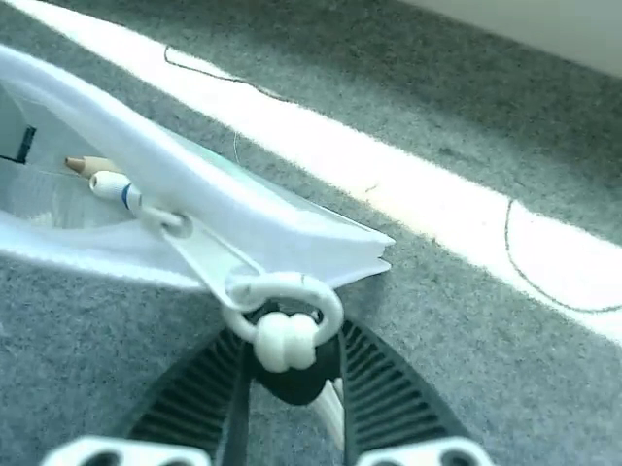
(1) Estimate the camera's range to the point at (101, 385). Give it in mm.
Solution: 257 millimetres
(2) Estimate the distance that separates the point at (101, 385) and the point at (460, 57). Give it in mm.
Solution: 357 millimetres
(3) Depth order question: does the point at (334, 59) come after the point at (362, 288) going away from the camera?
Solution: Yes
(4) Tell me how far it is between the point at (116, 349) and the point at (362, 288). Give it in mm.
Solution: 155 millimetres
